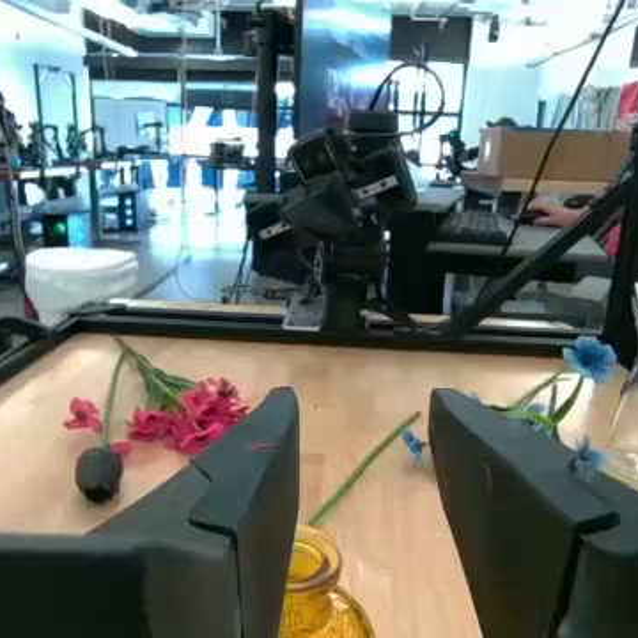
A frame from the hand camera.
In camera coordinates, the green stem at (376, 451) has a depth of 496 millimeters.
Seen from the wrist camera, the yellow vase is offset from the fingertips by 8 millimeters to the left.
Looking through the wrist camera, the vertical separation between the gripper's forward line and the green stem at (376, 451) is 216 millimeters down.
